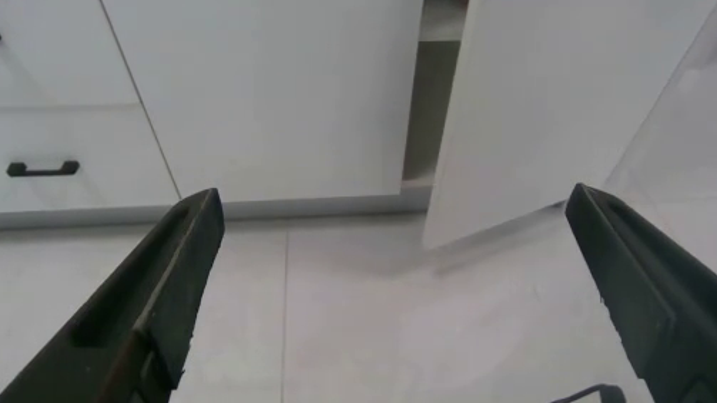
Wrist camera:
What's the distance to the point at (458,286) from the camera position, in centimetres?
85.5
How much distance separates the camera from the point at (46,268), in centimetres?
85.2
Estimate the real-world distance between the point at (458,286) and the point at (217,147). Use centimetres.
48.7
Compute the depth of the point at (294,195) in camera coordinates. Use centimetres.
83.7
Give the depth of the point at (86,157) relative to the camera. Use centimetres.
73.4
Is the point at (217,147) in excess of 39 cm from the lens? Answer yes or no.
Yes.
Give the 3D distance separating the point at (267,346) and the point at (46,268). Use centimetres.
45.1
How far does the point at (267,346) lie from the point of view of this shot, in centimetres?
76.3
